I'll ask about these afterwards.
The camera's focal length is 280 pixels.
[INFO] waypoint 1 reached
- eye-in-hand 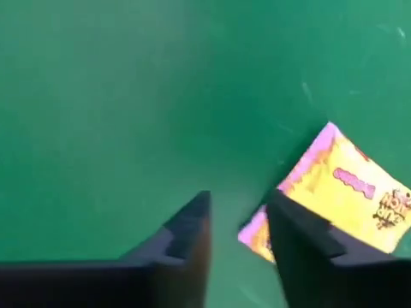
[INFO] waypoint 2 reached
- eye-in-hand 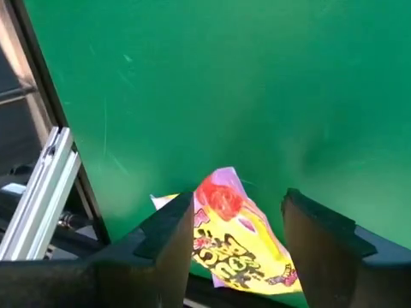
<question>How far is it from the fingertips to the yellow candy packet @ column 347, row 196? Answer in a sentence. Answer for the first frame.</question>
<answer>The fingertips are 72 mm from the yellow candy packet @ column 347, row 196.</answer>
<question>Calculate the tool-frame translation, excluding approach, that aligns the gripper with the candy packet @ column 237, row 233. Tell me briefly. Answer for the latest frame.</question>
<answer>Translate 0 mm to the left and 22 mm down.</answer>
